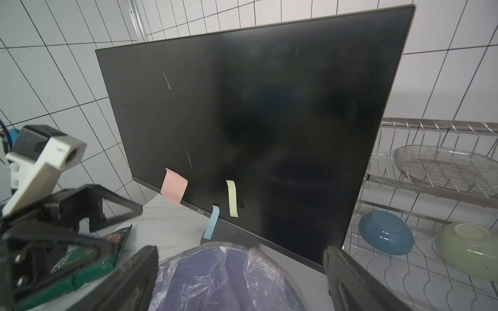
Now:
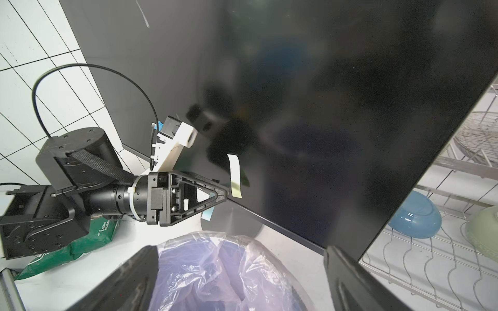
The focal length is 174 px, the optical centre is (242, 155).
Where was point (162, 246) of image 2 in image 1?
[179, 256]
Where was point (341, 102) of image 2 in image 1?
[306, 143]
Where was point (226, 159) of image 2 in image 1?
[225, 185]
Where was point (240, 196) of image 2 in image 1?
[236, 215]
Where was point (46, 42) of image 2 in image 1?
[78, 94]
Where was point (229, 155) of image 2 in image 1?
[227, 181]
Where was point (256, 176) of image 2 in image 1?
[251, 199]
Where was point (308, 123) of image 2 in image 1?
[286, 157]
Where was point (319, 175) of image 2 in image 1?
[298, 195]
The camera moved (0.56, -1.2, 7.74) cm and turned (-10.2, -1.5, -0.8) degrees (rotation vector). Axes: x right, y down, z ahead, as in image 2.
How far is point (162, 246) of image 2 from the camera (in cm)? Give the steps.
Match in image 1: (179, 256)
Lens distortion: small, but non-square pixels can throw off triangulation
Estimated depth ~ 20.6 cm
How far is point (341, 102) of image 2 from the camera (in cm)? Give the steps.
Match in image 1: (306, 143)
Lens distortion: small
Without the rotation = (306, 143) rotated by (10.2, 1.5, 0.8) degrees = (314, 112)
Shift in x = 314 - 341 = -27 px
Pixels from centre = 314 - 242 = 72 px
Depth = (focal length * move right - pixels from centre * move ahead) / shift = (174 * 0.56 - 72 * 7.74) / (-27) = (97.44 - 557.28) / (-27) = -459.84 / (-27) = 17.0 cm
